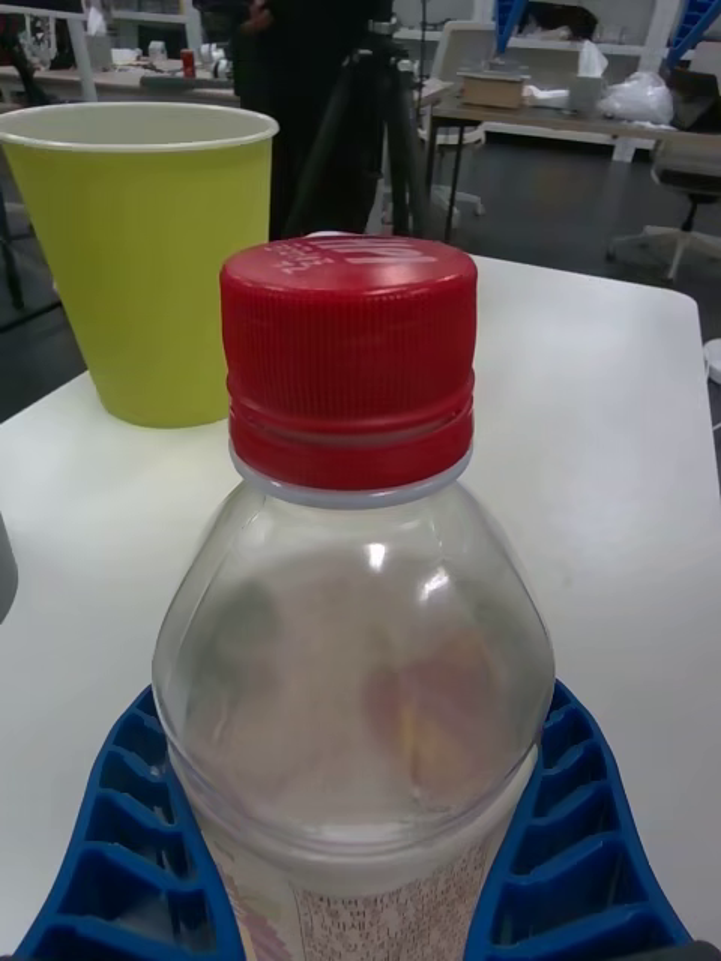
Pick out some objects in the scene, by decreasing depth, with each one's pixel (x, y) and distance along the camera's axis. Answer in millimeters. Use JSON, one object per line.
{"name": "office chair", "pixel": [461, 44], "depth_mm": 2987}
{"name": "office chair", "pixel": [694, 171], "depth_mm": 2735}
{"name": "cardboard box", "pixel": [481, 87], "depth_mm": 2438}
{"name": "white tissue", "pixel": [592, 63], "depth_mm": 2355}
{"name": "white plastic bag", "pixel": [645, 96], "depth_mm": 2201}
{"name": "black tripod", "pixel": [380, 68], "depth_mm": 1246}

